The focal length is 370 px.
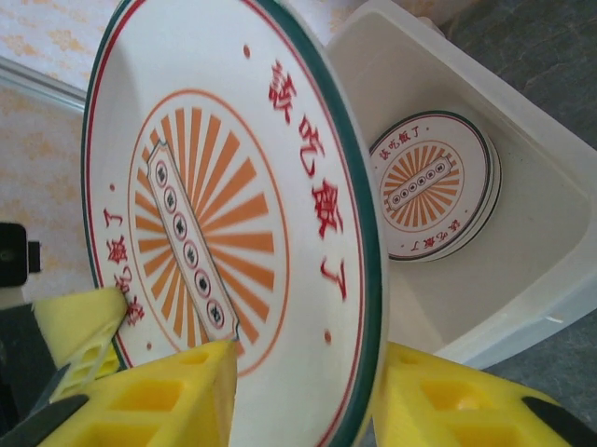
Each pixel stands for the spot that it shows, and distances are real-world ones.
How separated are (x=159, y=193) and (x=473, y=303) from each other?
13.47 inches

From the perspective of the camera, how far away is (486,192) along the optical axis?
348 millimetres

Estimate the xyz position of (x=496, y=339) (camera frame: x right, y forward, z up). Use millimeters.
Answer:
(104, 193, -64)

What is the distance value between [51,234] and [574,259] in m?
0.79

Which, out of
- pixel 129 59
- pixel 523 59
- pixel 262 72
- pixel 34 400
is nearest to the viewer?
pixel 262 72

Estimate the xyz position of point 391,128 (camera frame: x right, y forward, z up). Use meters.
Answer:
(0.113, 0.462, 0.118)

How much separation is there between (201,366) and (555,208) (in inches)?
14.76

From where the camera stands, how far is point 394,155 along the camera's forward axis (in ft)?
1.52

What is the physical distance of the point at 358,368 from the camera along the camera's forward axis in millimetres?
79

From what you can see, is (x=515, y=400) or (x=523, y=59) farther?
(x=523, y=59)

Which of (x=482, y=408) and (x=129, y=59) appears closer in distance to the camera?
(x=482, y=408)

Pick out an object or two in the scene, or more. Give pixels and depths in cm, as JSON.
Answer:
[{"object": "bin", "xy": [522, 307], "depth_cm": 18.6}]

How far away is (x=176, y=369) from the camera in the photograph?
0.241ft

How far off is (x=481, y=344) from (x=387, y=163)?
0.31 meters

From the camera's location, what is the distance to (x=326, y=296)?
0.09 metres

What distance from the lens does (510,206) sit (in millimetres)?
374

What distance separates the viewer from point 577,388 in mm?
299

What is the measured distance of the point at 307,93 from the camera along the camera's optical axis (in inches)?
3.12
